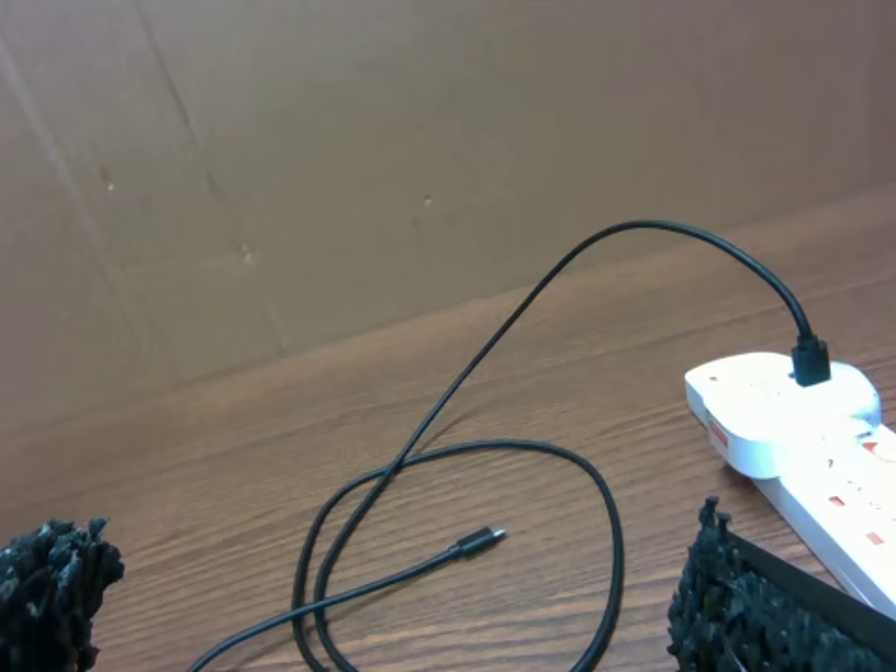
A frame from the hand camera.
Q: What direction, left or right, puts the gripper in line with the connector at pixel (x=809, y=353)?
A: right
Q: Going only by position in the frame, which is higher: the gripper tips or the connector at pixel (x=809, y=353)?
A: the connector at pixel (x=809, y=353)
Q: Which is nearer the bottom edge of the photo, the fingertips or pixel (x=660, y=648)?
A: pixel (x=660, y=648)
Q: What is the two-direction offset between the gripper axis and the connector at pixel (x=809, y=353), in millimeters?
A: right 189 millimetres, then down 52 millimetres
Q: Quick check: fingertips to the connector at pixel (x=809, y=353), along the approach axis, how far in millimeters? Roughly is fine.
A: 177 millimetres
